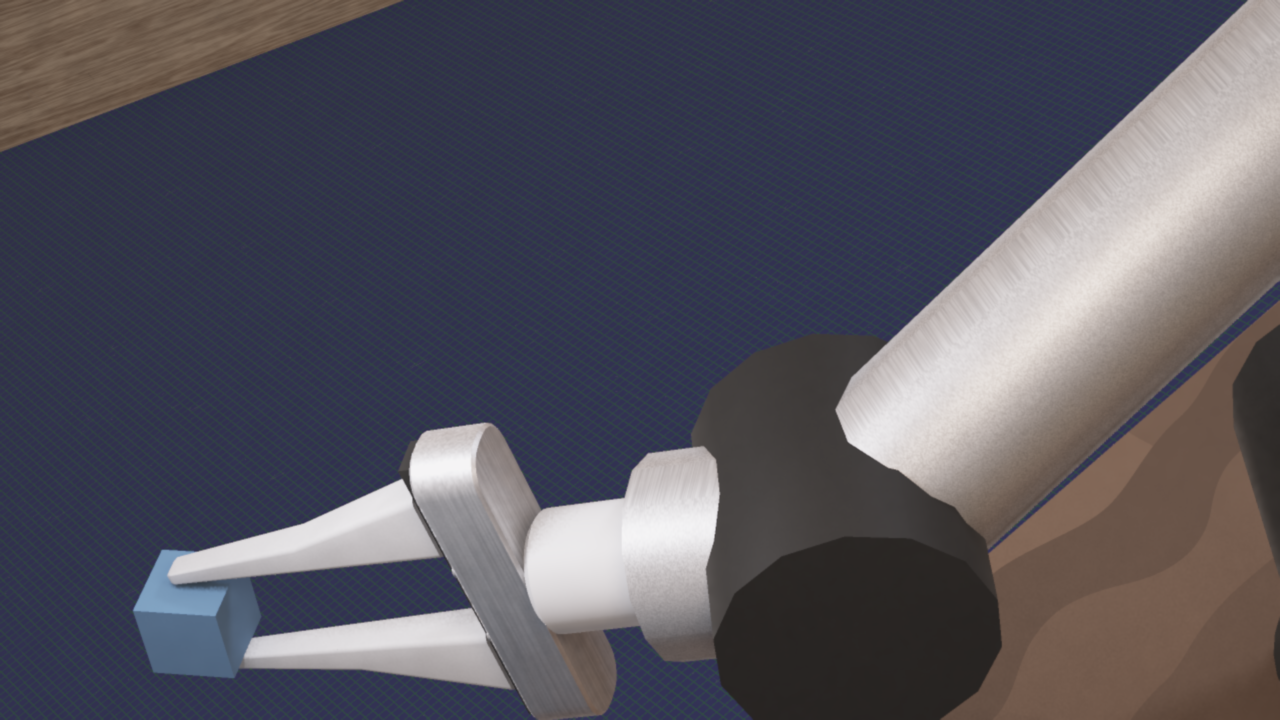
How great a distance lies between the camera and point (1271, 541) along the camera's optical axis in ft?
4.200

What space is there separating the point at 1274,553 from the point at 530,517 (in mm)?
292

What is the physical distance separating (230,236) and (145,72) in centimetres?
32.4

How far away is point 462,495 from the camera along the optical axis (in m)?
1.197

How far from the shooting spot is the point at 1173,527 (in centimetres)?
148.4

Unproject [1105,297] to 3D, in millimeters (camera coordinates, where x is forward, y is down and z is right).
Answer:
(1127, -21, 160)

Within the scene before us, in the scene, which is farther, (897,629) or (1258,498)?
(1258,498)

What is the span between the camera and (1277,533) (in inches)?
49.64

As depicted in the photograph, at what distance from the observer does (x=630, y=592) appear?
1.183 m

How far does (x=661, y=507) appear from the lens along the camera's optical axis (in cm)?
118.2

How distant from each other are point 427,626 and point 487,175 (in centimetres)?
191.1

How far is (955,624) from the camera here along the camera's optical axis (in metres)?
1.145

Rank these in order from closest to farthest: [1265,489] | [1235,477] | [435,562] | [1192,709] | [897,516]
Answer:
[897,516] → [1265,489] → [1192,709] → [1235,477] → [435,562]

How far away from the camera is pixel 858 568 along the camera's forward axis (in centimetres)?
112.5

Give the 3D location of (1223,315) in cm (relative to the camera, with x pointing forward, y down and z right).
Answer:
(113.9, -1.5, 20.3)

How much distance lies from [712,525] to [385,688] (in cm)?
153.9

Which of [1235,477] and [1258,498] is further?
[1235,477]

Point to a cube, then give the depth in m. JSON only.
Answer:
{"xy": [195, 622], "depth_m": 1.276}
